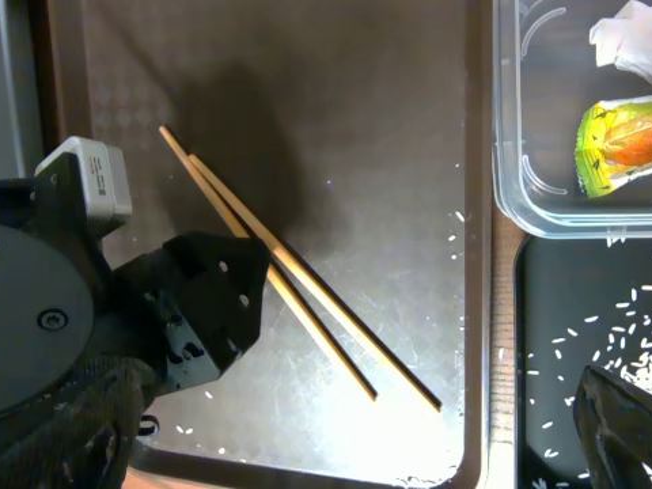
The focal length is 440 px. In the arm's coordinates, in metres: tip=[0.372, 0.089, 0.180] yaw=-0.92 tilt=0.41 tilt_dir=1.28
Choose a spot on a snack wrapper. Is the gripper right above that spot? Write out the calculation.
Snack wrapper: pixel (644, 133)
Spot straight below the gripper: (429, 269)
Gap right in the image ≈ 0.107 m
Gap up in the image ≈ 0.077 m
Image right, in the arm's axes = (cos(yaw), sin(yaw)) = (cos(-0.92), sin(-0.92)) = (0.606, -0.796)
Image up, in the arm's axes = (-sin(yaw), cos(yaw)) = (0.796, 0.606)
Move = gap right × image right + gap up × image up = 0.107 × (0.606, -0.796) + 0.077 × (0.796, 0.606) = (0.126, -0.039) m
Target = tip + move = (0.372, 0.089) + (0.126, -0.039) = (0.498, 0.050) m
Distance to move = √(0.126² + (-0.039)²) = 0.132 m
Lined up (within 0.02 m)? 0.132 ≥ 0.02, so no
